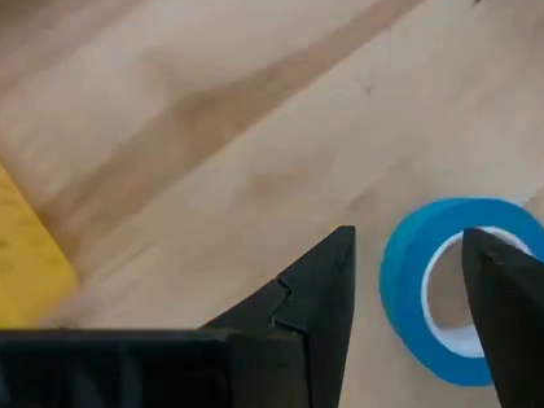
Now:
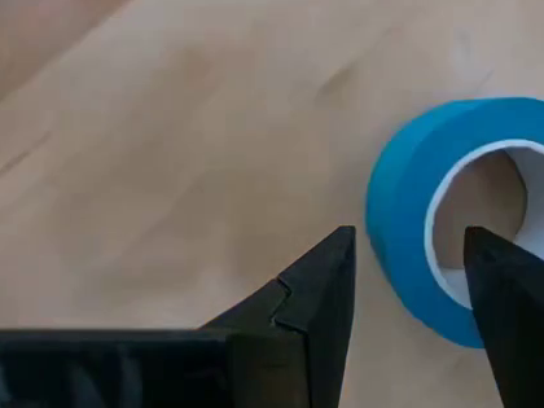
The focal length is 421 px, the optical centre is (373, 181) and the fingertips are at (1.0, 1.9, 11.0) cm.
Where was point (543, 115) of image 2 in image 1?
[509, 212]
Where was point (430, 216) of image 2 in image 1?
[425, 281]
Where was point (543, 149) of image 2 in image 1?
[508, 235]
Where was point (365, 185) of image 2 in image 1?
[379, 266]
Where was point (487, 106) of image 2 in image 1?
[470, 203]
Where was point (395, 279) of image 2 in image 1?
[402, 331]
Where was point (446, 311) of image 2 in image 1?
[445, 358]
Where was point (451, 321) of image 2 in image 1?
[450, 367]
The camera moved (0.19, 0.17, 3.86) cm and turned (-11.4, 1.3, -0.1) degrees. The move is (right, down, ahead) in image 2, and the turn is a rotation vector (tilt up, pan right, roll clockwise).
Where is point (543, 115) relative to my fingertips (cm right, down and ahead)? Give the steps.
Match in image 1: (509, 212)
Lens distortion: small
Corrected for the turn = (509, 212) rotated by (11.4, -1.3, 0.1) degrees = (499, 128)
Parallax in x = 499 - 543 = -44 px
Pixels from centre = 499 - 373 = 126 px
Depth = (focal length * move right - pixels from centre * move ahead) / parallax = (421 * 0.19 - 126 * 3.86) / (-44) = (79.99 - 486.36) / (-44) = -406.37 / (-44) = 9.2 cm
Right of the camera = (x - centre x) * depth / focal length = (543 - 373) * 9.2 / 421 = 3.7 cm
Down from the camera = (y - centre y) * depth / focal length = (115 - 181) * 9.2 / 421 = -1.4 cm
Offset = (right, down, depth) - fingertips = (3.7, -1.4, 9.2) - (1.0, 1.9, 11.0) = (2.7, -3.3, -1.8) cm
Between the fingers? no
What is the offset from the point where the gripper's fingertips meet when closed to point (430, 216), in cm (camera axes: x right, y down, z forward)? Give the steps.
Match in image 1: (425, 281)
Lens distortion: too large to triangulate
Depth by eye: about 9.7 cm
Right of the camera = (x - centre x) * depth / focal length = (430 - 373) * 9.7 / 421 = 1.3 cm
Down from the camera = (y - centre y) * depth / focal length = (216 - 181) * 9.7 / 421 = 0.8 cm
Offset = (right, down, depth) - fingertips = (1.3, 0.8, 9.7) - (1.0, 1.9, 11.0) = (0.3, -1.1, -1.3) cm
Between the fingers? maybe
